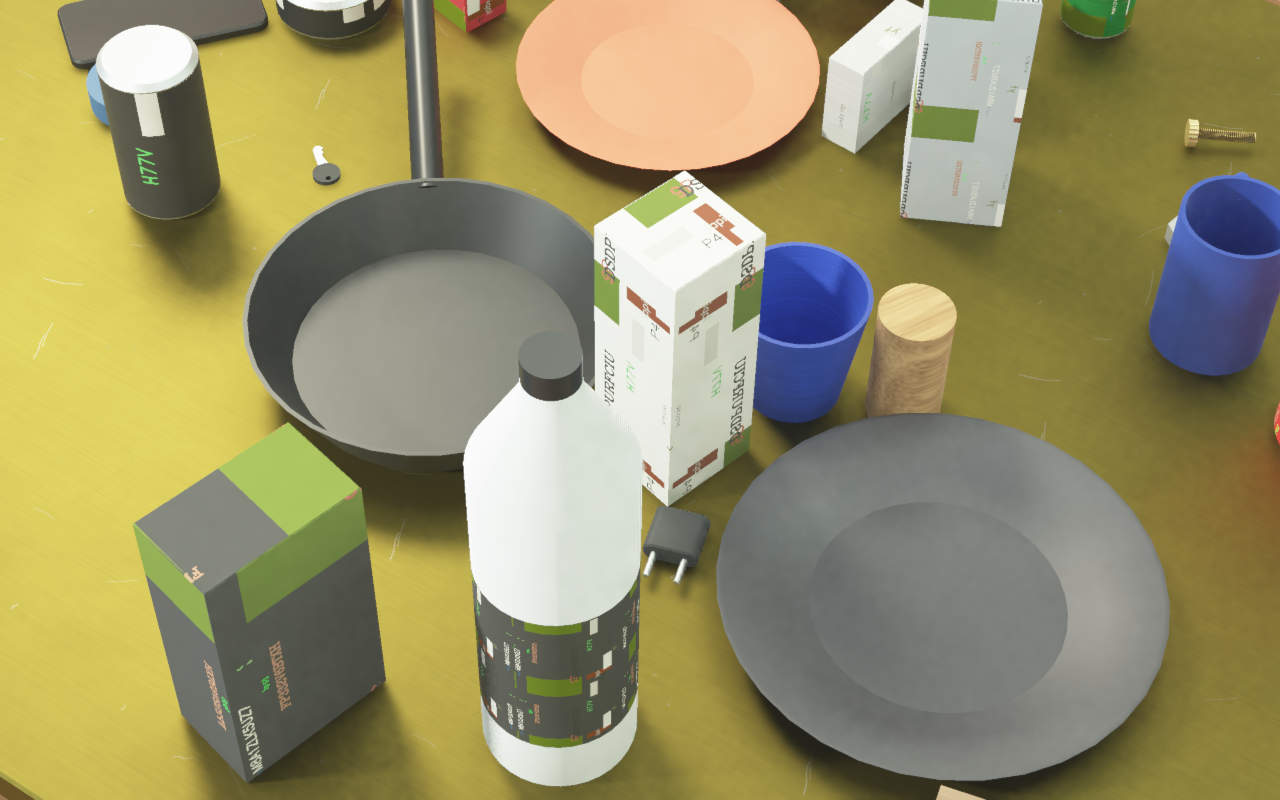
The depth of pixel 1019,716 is 1.29 m.
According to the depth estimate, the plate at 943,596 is 1.34 m from the camera.
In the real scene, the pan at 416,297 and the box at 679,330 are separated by 0.28 m, point to point.
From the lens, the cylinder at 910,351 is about 1.37 m away.
